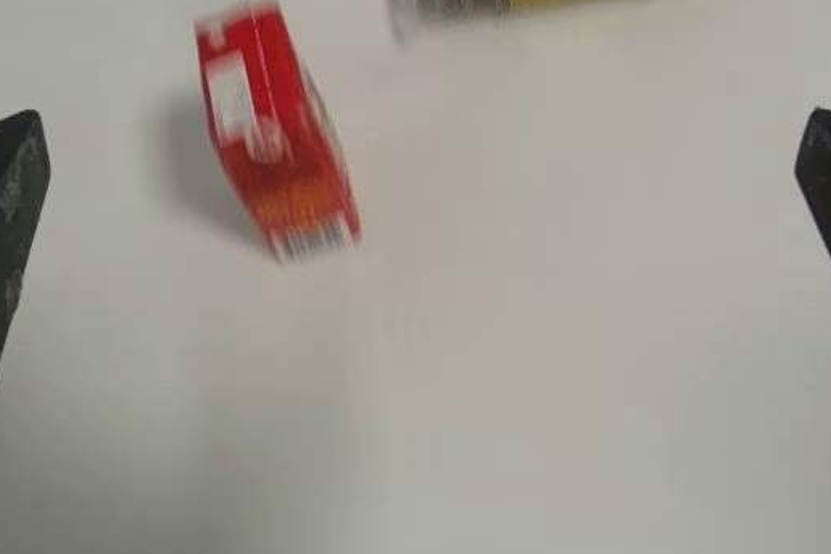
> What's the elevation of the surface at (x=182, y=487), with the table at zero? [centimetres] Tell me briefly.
Its height is 0.0 cm.
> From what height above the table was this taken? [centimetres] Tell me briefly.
It's 34.9 cm up.
